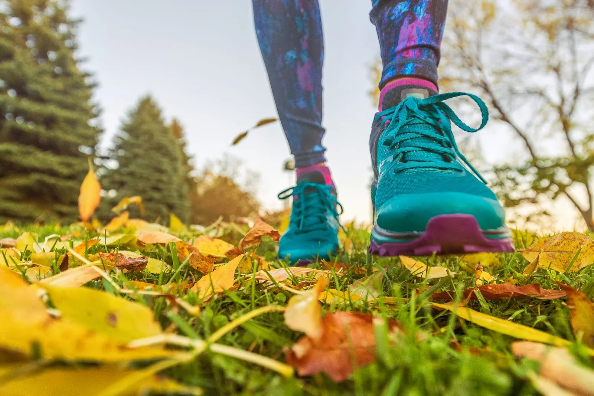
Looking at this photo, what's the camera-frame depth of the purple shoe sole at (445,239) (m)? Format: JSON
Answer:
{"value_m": 0.277}
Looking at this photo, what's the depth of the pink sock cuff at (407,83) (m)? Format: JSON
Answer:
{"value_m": 0.374}
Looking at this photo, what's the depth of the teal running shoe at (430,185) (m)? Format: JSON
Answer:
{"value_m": 0.304}
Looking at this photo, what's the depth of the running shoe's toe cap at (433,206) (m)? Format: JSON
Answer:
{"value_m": 0.286}
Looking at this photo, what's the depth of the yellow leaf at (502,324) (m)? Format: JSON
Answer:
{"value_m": 0.207}
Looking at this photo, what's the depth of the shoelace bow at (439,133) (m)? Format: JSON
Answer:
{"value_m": 0.356}
